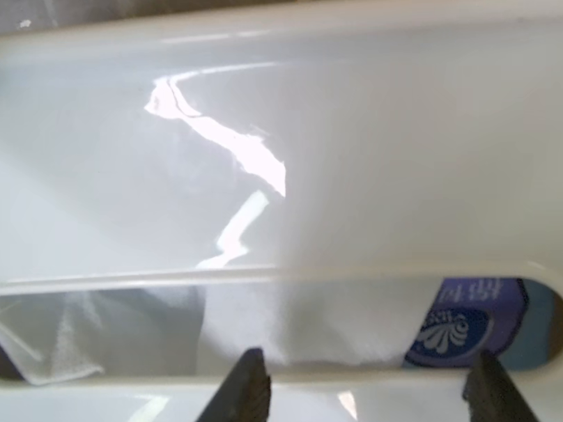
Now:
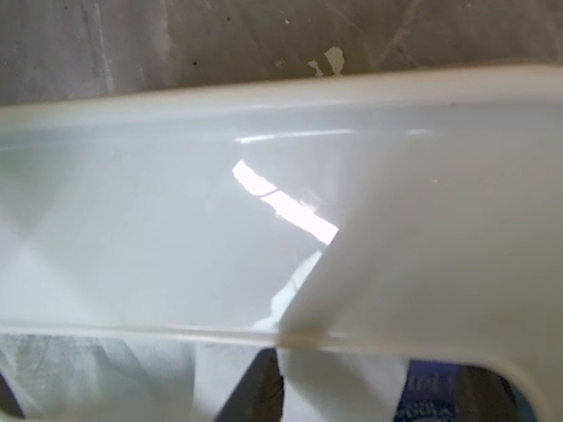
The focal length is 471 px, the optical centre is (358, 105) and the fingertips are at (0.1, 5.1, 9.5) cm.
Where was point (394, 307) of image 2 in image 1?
[409, 227]
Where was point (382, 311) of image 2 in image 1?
[397, 232]
